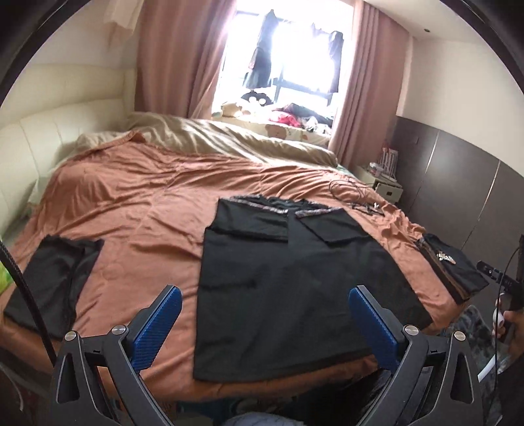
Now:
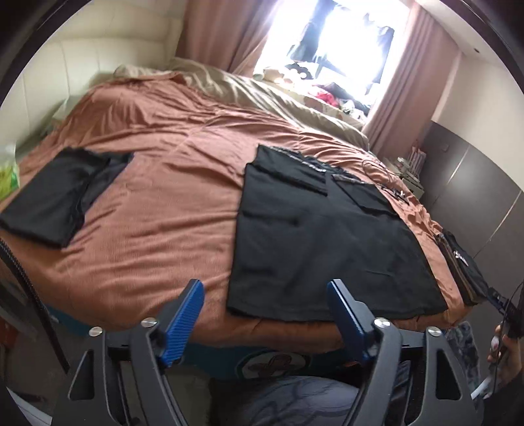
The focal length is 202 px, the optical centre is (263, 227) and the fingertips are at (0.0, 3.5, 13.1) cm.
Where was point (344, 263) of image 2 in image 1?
[304, 315]
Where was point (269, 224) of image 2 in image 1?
[226, 293]
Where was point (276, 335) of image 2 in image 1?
[238, 393]
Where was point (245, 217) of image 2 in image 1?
[204, 291]
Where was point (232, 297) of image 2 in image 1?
[196, 369]
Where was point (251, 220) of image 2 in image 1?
[210, 293]
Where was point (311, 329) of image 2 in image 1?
[270, 384]
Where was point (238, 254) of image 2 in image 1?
[199, 330]
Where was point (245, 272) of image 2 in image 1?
[206, 345]
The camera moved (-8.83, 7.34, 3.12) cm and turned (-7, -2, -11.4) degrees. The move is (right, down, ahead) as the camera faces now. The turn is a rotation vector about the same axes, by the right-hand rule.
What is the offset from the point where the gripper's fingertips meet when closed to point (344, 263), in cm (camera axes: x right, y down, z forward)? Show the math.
Match in image 1: (304, 315)
Lens distortion: too large to triangulate
Depth: about 34.7 cm
Right of the camera: about 15.0 cm
Down from the camera: about 6.8 cm
Offset = (right, down, depth) - fingertips = (15.0, 6.8, 34.7) - (0.0, 3.5, 13.1) = (15.0, 3.3, 21.6) cm
Is that point where the fingertips would close? no
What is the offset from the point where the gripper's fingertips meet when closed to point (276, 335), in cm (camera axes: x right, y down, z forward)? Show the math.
Match in image 1: (238, 393)
Lens distortion: too large to triangulate
Depth: about 22.3 cm
Right of the camera: about 1.7 cm
Down from the camera: about 13.3 cm
Offset = (right, down, depth) - fingertips = (1.7, 13.3, 22.3) - (0.0, 3.5, 13.1) = (1.7, 9.8, 9.2) cm
Is that point where the fingertips would close? no
